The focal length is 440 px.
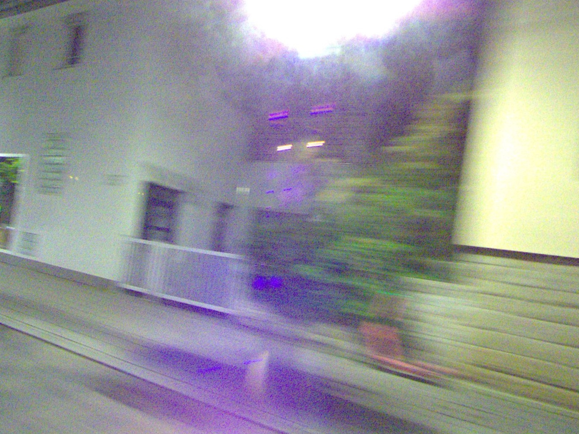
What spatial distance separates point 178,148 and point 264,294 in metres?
5.11

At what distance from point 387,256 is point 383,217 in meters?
0.68

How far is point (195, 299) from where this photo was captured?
8.71 m

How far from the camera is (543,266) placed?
579cm

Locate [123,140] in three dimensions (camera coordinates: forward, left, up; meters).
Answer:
(9.99, 3.85, 1.70)

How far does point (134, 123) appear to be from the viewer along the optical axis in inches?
389

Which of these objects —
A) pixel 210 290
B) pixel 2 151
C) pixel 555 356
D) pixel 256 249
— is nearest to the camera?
pixel 555 356

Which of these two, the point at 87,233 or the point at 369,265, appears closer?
the point at 369,265

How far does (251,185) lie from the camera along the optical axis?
44.8 feet

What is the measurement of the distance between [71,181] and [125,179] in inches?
75.6

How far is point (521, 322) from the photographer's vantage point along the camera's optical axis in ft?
19.0

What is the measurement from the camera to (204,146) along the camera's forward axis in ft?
39.2

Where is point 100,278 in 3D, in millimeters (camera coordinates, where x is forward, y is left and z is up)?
(9673, 4325, -1353)

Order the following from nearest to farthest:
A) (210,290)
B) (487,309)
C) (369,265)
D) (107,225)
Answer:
(487,309) < (369,265) < (210,290) < (107,225)

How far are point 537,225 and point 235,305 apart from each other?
16.3 feet

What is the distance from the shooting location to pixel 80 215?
34.0 ft

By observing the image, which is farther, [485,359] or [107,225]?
[107,225]

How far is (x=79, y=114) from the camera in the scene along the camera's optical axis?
10840 millimetres

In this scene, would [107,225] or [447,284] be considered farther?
[107,225]

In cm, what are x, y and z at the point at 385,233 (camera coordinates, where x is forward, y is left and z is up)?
(674, -145, -24)

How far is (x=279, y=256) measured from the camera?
760 cm

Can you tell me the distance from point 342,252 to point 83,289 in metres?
6.01

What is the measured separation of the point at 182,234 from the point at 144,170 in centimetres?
207
